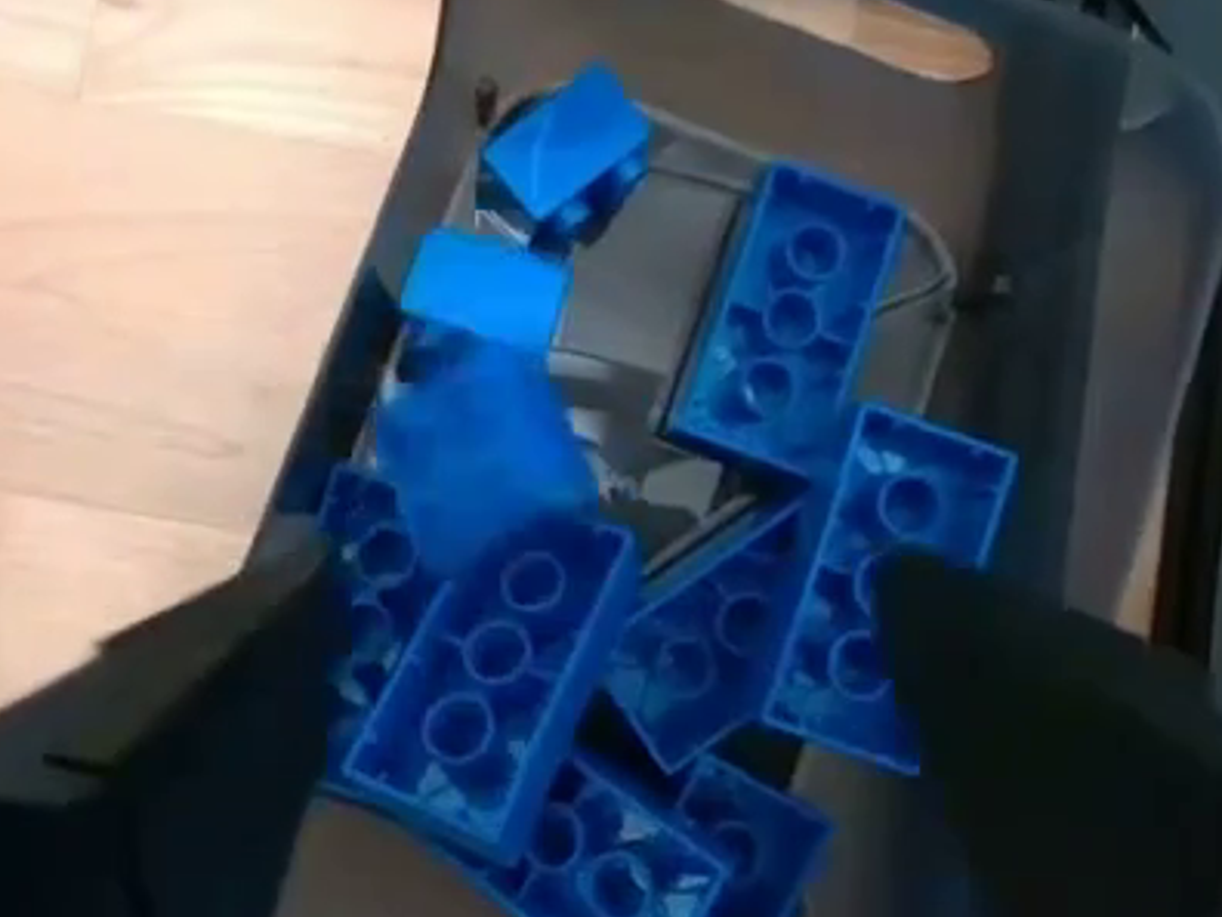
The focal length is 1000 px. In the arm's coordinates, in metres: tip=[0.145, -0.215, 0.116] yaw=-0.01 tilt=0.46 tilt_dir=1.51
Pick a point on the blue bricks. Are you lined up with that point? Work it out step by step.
Blue bricks: pixel (556, 674)
Going straight down, the gripper lands at: (577, 543)
Error right in the picture ≈ -0.004 m
Error up in the picture ≈ -0.023 m
Picture right, in the arm's axes = (cos(yaw), sin(yaw)) = (cos(-0.01), sin(-0.01)) = (1.000, -0.010)
Picture up, in the arm's axes = (-sin(yaw), cos(yaw)) = (0.010, 1.000)
Move = error right * picture right + error up * picture up = -0.004 * (1.000, -0.010) + (-0.023) * (0.010, 1.000) = (-0.004, -0.023) m
New position = tip + move = (0.145, -0.215) + (-0.004, -0.023) = (0.141, -0.238) m
Length of the move = sqrt((-0.004)^2 + (-0.023)^2) = 0.023 m
Lined up (within 0.02 m)? 0.023 >= 0.02, so no
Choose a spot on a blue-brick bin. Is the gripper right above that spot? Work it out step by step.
Blue-brick bin: pixel (1143, 208)
Going straight down, the gripper lands at: (577, 543)
Error right in the picture ≈ 0.117 m
Error up in the picture ≈ 0.068 m
Picture right, in the arm's axes = (cos(yaw), sin(yaw)) = (cos(-0.01), sin(-0.01)) = (1.000, -0.010)
Picture up, in the arm's axes = (-sin(yaw), cos(yaw)) = (0.010, 1.000)
Move = error right * picture right + error up * picture up = 0.117 * (1.000, -0.010) + 0.068 * (0.010, 1.000) = (0.118, 0.067) m
New position = tip + move = (0.145, -0.215) + (0.118, 0.067) = (0.263, -0.148) m
Length of the move = sqrt(0.118^2 + 0.067^2) = 0.136 m
Lined up (within 0.02 m)? 0.136 >= 0.02, so no
